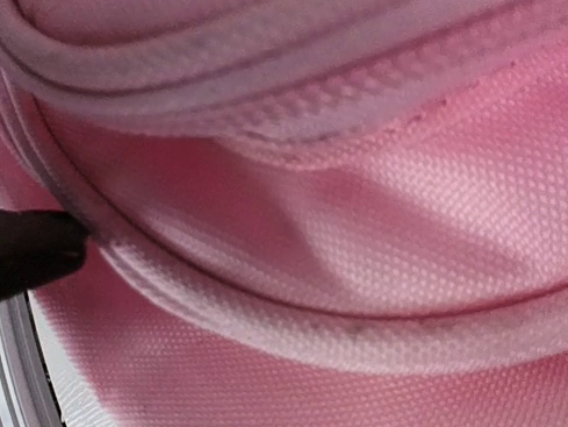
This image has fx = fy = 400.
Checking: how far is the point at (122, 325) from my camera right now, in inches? 3 inches from the camera.
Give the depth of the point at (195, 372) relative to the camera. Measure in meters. The camera is 0.07 meters from the point at (195, 372).
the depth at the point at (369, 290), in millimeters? I'd estimate 62 millimeters.
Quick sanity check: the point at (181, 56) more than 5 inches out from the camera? No
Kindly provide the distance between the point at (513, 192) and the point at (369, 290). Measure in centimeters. roughly 3 centimeters
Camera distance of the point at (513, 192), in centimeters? 5 centimeters or so.
